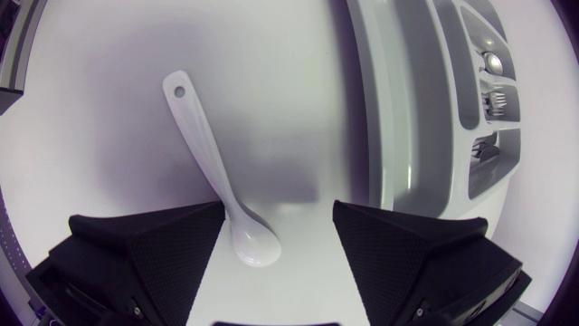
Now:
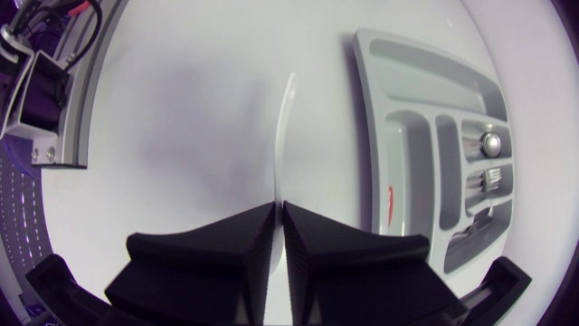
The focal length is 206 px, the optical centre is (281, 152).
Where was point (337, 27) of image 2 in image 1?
out of view
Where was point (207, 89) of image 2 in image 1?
out of view
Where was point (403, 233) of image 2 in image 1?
[410, 132]
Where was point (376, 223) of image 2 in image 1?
[372, 88]
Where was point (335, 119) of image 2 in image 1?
out of view
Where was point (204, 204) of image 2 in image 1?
[118, 85]
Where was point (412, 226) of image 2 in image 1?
[421, 122]
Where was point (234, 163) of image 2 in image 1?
[159, 27]
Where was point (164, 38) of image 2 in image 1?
out of view
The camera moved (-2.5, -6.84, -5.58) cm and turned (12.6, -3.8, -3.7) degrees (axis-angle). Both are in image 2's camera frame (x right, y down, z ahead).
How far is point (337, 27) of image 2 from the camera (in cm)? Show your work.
Match in image 1: out of view, so can't triangulate
Depth ≈ 20.3 cm
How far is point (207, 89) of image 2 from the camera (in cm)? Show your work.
Match in image 1: out of view, so can't triangulate
Depth ≈ 17.1 cm
